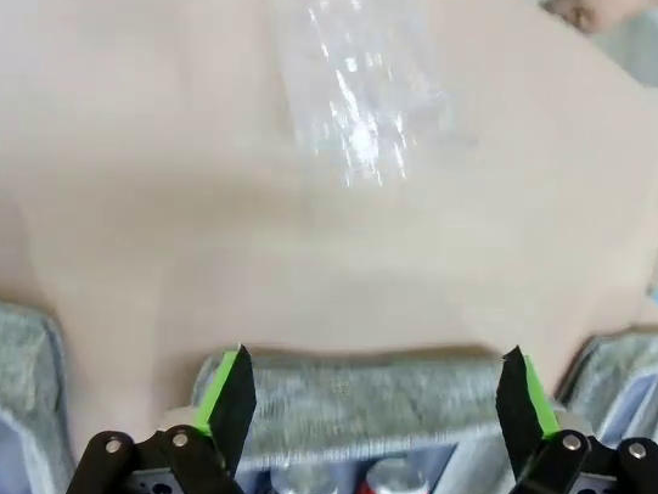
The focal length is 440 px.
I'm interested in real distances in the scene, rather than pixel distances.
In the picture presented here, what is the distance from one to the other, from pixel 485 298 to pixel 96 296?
0.892ft

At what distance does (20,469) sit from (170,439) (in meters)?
0.254

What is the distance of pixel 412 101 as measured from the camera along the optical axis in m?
0.253

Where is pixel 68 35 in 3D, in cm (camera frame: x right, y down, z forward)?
(-13.3, -10.6, 17.8)

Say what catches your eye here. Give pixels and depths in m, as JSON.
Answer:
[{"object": "plastic bag", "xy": [349, 76], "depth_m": 0.235}]

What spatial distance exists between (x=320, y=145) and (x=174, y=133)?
0.081 meters

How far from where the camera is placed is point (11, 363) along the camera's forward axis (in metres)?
0.176

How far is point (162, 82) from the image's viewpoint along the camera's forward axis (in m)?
0.204

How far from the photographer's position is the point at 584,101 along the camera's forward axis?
297mm

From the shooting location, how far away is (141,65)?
0.198 m

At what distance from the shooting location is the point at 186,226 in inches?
9.19

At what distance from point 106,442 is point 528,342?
0.361 metres

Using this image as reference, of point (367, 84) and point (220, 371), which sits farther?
point (367, 84)

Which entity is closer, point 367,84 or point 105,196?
point 105,196

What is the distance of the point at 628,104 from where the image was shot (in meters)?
0.316

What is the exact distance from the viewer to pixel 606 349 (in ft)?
1.270

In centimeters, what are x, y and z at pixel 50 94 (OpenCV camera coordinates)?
(-14.3, -7.8, 18.5)
